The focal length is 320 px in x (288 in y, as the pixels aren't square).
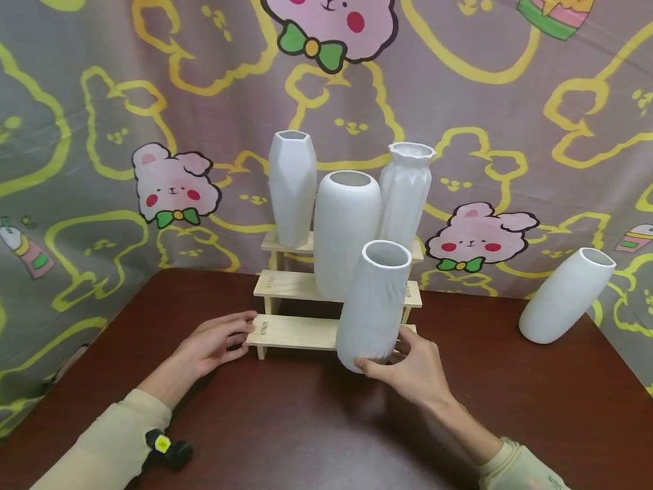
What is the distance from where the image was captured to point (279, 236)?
0.579m

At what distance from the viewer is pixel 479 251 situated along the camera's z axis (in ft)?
2.088

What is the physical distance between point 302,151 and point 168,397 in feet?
1.361

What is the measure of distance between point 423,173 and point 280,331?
38.0cm

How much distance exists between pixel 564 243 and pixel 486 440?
429 millimetres

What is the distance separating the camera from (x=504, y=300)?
73.8cm

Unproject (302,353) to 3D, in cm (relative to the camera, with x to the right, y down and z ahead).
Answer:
(-4.4, 22.4, 60.3)

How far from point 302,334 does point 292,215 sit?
233mm

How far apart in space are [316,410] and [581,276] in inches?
19.70

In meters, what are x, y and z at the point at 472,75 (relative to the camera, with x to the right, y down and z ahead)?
(0.203, -0.263, 0.431)

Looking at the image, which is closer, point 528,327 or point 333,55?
point 333,55

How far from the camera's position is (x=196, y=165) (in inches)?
24.05

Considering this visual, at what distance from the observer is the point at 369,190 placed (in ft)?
1.399

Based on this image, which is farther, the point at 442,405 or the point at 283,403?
the point at 283,403

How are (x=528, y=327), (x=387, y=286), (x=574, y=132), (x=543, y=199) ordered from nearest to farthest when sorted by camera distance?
(x=387, y=286) < (x=574, y=132) < (x=543, y=199) < (x=528, y=327)

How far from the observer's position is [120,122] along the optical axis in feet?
1.773

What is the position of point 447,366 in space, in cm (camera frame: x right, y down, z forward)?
(21.7, 24.1, 56.0)

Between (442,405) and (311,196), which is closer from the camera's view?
(442,405)

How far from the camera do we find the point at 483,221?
1.925 feet

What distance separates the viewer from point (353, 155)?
1.806ft

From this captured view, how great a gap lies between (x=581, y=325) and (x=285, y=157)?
736 mm

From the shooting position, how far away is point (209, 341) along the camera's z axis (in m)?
0.504

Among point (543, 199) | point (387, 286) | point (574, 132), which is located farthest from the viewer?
point (543, 199)
